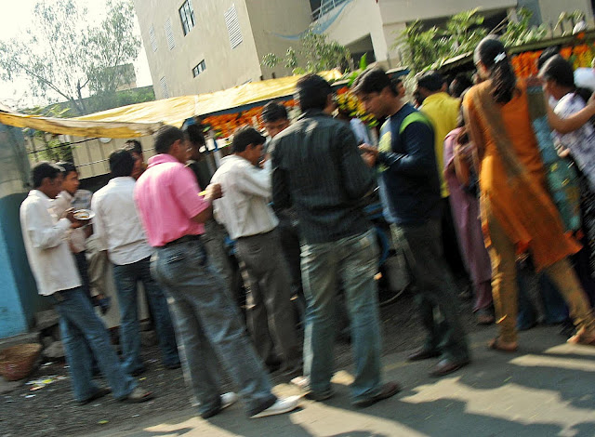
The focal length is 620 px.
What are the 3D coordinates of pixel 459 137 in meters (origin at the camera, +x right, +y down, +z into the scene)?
(1.23, -0.62, 4.73)

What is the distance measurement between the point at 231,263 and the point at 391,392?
7.95 feet

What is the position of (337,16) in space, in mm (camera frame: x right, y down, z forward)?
(1136, -5811, 17938)

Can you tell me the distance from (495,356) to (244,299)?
3.20 m

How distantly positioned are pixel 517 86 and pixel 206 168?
17.3 feet

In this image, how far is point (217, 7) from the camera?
69.9 feet

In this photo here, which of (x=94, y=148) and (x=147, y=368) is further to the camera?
(x=94, y=148)

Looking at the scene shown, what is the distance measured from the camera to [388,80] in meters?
4.04

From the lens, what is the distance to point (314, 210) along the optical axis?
385 centimetres

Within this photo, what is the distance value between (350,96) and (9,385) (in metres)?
4.57

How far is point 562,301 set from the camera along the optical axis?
15.1ft

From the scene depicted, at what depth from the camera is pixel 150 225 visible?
13.5 ft

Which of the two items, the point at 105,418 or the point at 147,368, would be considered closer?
the point at 105,418

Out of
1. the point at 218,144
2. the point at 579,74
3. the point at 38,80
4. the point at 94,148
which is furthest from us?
the point at 38,80

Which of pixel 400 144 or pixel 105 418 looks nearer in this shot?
pixel 400 144

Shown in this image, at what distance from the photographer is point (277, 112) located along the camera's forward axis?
5020 mm

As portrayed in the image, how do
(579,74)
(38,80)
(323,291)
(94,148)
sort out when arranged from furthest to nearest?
1. (38,80)
2. (94,148)
3. (579,74)
4. (323,291)

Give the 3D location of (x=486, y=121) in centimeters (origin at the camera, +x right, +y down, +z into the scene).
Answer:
(120, -62, 396)

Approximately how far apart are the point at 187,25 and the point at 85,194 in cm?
2027

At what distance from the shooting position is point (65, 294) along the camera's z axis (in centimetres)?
489

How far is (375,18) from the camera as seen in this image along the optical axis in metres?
16.7

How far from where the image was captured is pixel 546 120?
13.2 ft

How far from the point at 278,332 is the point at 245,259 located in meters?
0.61
